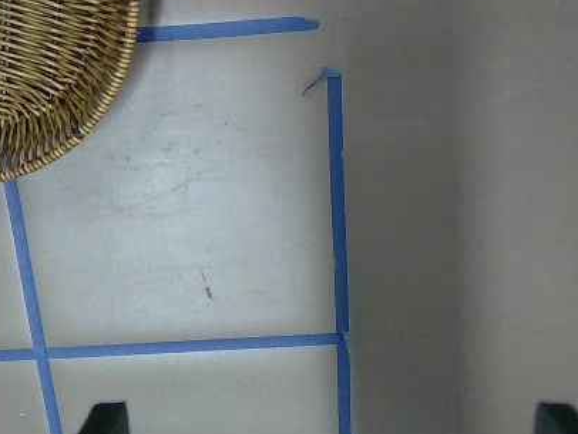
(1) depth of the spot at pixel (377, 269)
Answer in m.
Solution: 0.511 meters
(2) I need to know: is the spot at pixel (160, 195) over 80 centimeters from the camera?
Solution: nope
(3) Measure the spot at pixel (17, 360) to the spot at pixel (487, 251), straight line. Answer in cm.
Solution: 38.2 centimeters
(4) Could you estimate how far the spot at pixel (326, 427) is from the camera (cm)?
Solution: 55.7 centimeters
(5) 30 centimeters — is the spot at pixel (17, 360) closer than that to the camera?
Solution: nope
